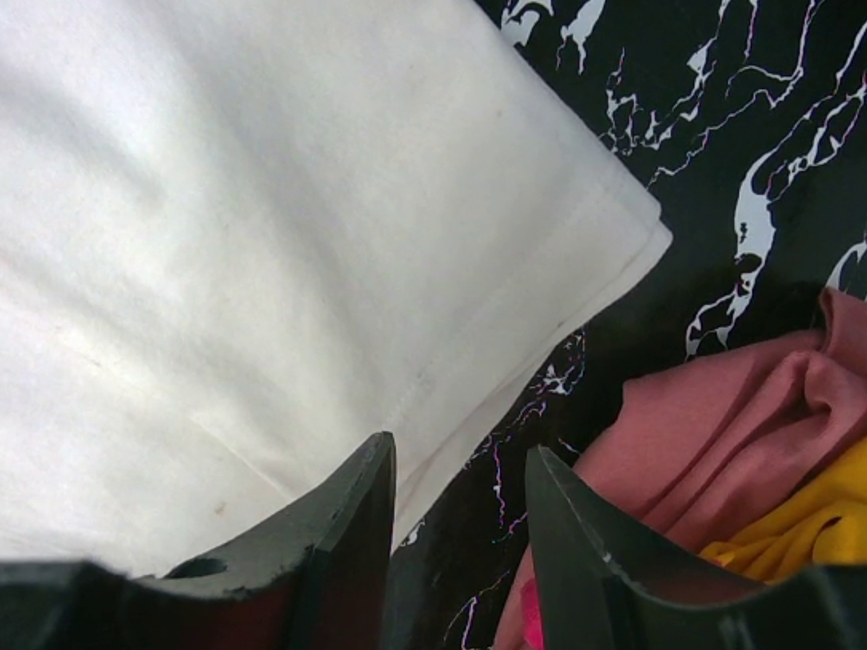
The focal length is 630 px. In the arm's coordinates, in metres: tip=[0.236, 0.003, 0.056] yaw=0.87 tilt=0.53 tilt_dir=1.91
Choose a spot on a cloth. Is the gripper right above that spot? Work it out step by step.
Cloth: at (269, 225)
Where the gripper would land: (421, 393)
Error right in the image ≈ -0.036 m
Error up in the image ≈ 0.049 m
Image right, in the arm's axes = (cos(yaw), sin(yaw)) = (cos(0.87), sin(0.87)) = (0.645, 0.764)
Image up, in the arm's axes = (-sin(yaw), cos(yaw)) = (-0.764, 0.645)
Move = error right · image right + error up · image up = -0.036 · (0.645, 0.764) + 0.049 · (-0.764, 0.645) = (-0.061, 0.004) m
Target = tip + move = (0.236, 0.003) + (-0.061, 0.004) = (0.175, 0.007) m
Length of the move = √((-0.061)² + 0.004²) = 0.061 m
Lined up (within 0.02 m)? 0.061 ≥ 0.02, so no
